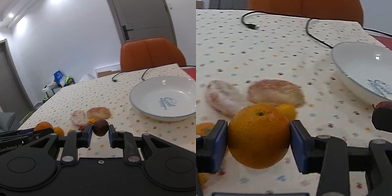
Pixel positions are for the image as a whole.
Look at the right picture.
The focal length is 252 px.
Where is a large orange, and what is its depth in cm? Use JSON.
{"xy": [258, 136], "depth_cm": 13.0}
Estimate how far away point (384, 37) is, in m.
0.68
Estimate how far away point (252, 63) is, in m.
0.39
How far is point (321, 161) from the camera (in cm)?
10.0
